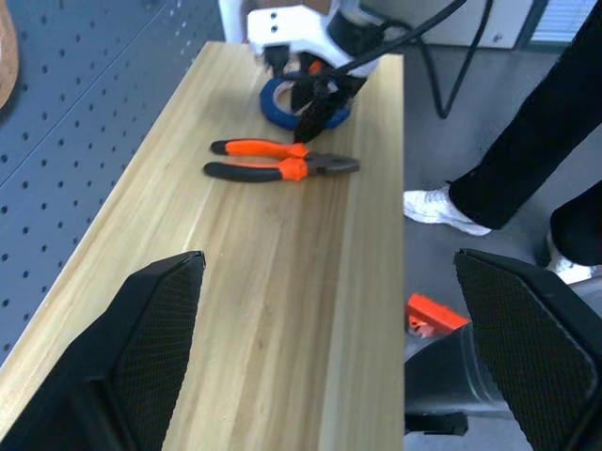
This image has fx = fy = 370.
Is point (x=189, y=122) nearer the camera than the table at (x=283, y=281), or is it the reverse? Pretty sure it's the table at (x=283, y=281).
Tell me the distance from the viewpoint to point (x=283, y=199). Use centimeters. Point (x=283, y=199) sits about 35.7 cm away.
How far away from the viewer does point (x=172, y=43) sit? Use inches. 17.0 in from the camera.
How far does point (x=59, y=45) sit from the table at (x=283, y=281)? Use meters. They're about 0.246 m apart.
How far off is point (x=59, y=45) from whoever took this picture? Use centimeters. Roughly 27.3 cm from the viewpoint.
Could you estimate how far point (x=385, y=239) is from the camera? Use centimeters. About 32.9 cm from the camera.
